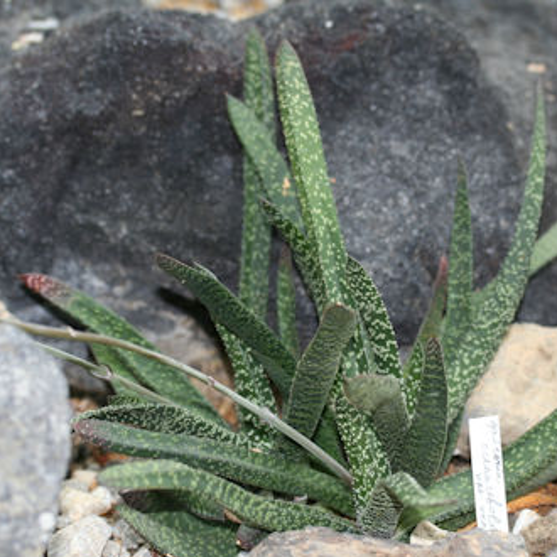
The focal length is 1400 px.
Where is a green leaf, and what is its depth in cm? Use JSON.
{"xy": [500, 287], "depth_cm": 62.9}
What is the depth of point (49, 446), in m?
0.481
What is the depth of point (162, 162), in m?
0.686
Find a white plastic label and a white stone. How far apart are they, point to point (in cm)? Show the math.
White plastic label: pixel (488, 473), depth: about 58.3 cm
White stone: pixel (78, 544), depth: about 59.4 cm
Difference in the image plane: about 17.6 cm
Depth difference = 59.4 - 58.3 = 1.1 cm
Total distance = sqrt(difference in the image plane^2 + depth difference^2) = sqrt(17.6^2 + 1.1^2) = 17.6 cm
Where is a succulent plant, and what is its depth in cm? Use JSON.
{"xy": [341, 377], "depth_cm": 59.7}
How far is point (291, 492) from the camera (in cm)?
59.4
